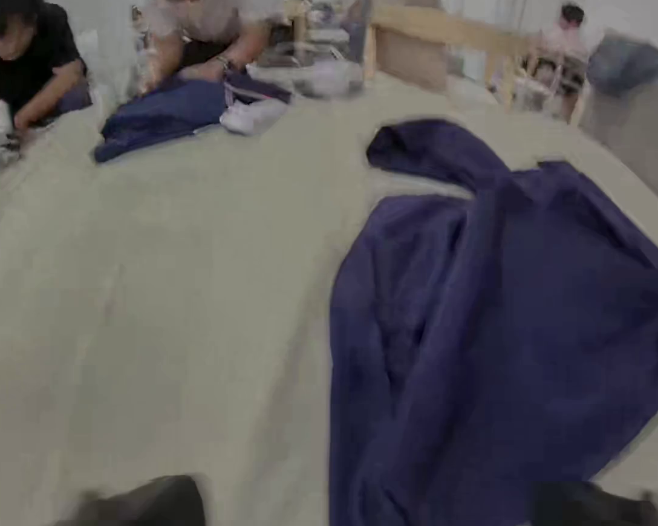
| the spot at [482, 184] distance from the spot at [245, 49] (centimeters) | 83.9 |
| the spot at [517, 58] distance from the spot at [334, 357] (centimeters) | 112.7 |
| the spot at [392, 386] distance from the spot at [288, 414] (centimeters) | 7.4 |
| the spot at [334, 357] camera depth (centimeters) | 24.0 |
| depth at the spot at [349, 144] (centimeters) | 53.9 |
